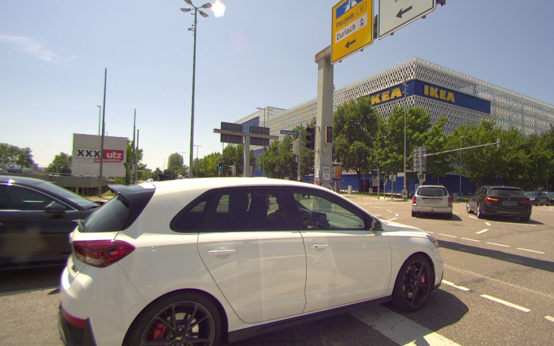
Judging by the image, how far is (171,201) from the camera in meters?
2.46

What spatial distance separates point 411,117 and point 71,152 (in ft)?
160

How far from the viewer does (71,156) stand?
31.7 metres

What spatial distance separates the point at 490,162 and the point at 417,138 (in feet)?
69.9

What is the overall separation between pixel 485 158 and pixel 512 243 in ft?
172

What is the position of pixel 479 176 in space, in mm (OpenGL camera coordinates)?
(42352, -644, -62884)

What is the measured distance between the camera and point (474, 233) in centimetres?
873

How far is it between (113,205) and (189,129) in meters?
21.3

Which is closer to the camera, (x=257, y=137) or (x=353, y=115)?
(x=257, y=137)

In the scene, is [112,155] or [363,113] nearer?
[112,155]

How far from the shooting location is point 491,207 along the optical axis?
1255 cm

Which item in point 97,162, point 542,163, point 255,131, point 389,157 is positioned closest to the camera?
point 255,131

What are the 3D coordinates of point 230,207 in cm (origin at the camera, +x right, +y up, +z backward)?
(-52, -37, -341)

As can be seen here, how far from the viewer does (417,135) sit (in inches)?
1884

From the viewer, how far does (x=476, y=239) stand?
7.60 m

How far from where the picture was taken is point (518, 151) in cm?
5137

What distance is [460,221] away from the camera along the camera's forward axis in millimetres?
11451

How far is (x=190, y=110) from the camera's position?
22.6 metres

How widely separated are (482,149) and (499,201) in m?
42.8

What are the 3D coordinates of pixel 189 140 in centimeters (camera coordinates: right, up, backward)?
(-644, 228, -2246)

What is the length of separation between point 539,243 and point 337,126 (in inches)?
2279

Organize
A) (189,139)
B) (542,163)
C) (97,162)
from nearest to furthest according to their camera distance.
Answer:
(189,139), (97,162), (542,163)
